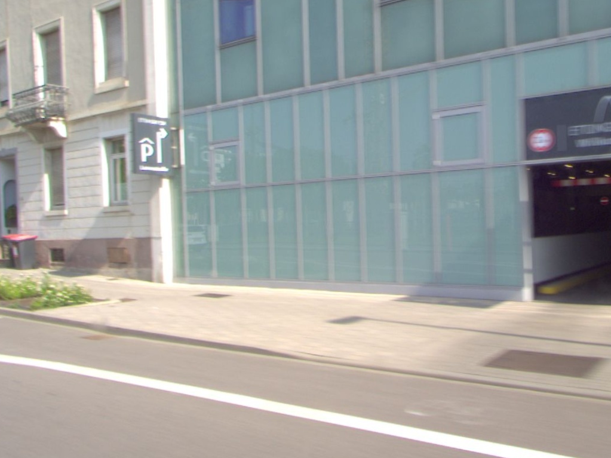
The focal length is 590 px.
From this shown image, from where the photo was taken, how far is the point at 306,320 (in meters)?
10.2

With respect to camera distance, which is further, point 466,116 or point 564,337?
point 466,116

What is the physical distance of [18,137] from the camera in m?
22.5

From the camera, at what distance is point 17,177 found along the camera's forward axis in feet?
78.9

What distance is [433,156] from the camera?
1174cm

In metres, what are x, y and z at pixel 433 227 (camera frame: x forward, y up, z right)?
(11.81, 0.04, 2.65)

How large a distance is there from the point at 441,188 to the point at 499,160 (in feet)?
4.41

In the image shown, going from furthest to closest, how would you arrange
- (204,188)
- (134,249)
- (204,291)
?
(134,249)
(204,188)
(204,291)

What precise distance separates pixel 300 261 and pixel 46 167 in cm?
1133

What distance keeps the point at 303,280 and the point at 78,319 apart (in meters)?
4.91

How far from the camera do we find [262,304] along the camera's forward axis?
12.2 m

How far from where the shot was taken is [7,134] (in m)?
22.7

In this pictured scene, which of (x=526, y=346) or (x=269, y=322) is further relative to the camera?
(x=269, y=322)

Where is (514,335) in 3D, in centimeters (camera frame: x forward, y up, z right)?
(802, -147, 298)

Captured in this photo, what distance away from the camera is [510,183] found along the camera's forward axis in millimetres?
10688

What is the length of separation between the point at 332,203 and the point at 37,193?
41.5 ft

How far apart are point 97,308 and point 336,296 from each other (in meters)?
4.92

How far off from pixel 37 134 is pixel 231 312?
43.0 feet

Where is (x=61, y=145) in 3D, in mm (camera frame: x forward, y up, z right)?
(20576, 2584, -7801)

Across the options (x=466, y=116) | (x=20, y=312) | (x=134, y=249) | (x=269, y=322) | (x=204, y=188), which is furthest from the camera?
(x=134, y=249)

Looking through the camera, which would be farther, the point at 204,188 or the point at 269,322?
the point at 204,188

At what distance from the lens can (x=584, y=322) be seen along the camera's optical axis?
28.0 feet

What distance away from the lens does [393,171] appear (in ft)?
40.7
